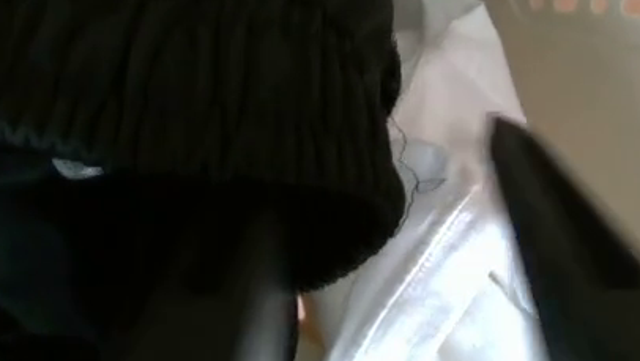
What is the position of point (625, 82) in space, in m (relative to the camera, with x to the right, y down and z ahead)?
(0.217, -0.069, 0.344)

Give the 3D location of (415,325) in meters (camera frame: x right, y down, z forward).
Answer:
(0.037, 0.055, 0.194)

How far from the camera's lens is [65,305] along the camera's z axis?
221 millimetres

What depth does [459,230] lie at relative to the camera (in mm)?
195

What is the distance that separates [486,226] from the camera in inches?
7.79

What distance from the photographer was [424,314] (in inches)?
7.70

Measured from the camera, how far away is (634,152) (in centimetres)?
31.7

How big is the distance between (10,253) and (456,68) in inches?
9.04

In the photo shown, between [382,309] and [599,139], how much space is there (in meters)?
0.240

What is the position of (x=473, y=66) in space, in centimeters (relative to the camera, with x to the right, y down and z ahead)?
(8.9, -6.6, 28.7)

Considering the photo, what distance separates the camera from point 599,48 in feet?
1.223

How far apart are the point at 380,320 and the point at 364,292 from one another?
1.2 cm

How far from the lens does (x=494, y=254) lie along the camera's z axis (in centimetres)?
20.3

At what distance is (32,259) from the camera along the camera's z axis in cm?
21.2

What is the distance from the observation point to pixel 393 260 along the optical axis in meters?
0.193
